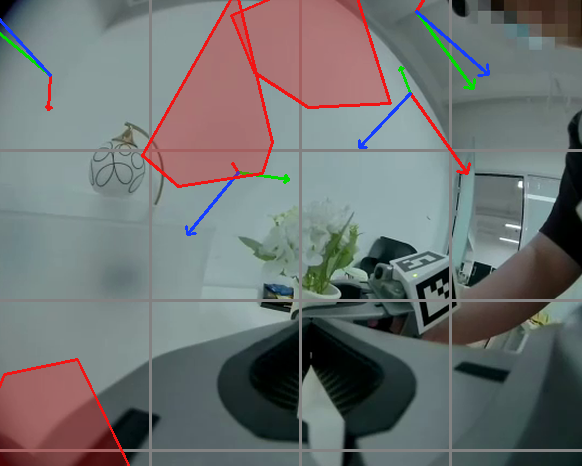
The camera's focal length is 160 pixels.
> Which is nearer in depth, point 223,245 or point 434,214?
It looks like point 223,245 is nearer.
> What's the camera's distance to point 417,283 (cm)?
Roughly 13.1 cm.
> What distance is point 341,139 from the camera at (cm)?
64.0 cm or so.
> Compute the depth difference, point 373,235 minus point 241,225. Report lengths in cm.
Point 373,235 sits 30.1 cm further back.
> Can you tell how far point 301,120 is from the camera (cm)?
That's 55.1 cm.
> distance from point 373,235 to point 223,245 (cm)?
roughly 73.9 cm
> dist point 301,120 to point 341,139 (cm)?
Roughly 20.3 cm.
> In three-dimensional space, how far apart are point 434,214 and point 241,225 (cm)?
Roughly 166.7 cm.
